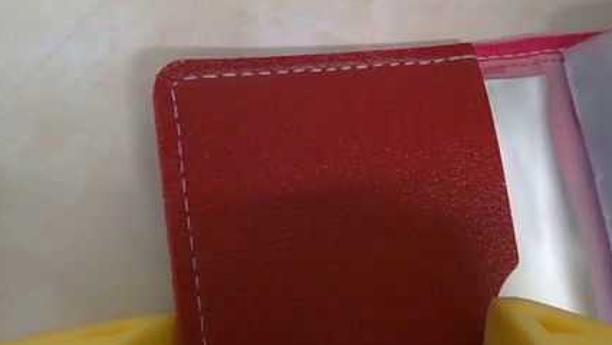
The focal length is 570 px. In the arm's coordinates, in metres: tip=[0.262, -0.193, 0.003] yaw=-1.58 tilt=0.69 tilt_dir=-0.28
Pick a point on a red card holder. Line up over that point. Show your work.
Red card holder: pixel (344, 249)
Going straight down, the gripper lands at: (334, 323)
Gap right in the image ≈ 0.001 m
Gap up in the image ≈ 0.012 m
Image right, in the arm's axes = (cos(yaw), sin(yaw)) = (cos(-1.58), sin(-1.58)) = (-0.009, -1.000)
Image up, in the arm's axes = (-sin(yaw), cos(yaw)) = (1.000, -0.009)
Move = gap right × image right + gap up × image up = 0.001 × (-0.009, -1.000) + 0.012 × (1.000, -0.009) = (0.012, -0.001) m
Target = tip + move = (0.262, -0.193) + (0.012, -0.001) = (0.274, -0.194) m
Distance to move = √(0.012² + (-0.001)²) = 0.012 m
Already lined up (within 0.02 m)? 0.012 < 0.02, so yes
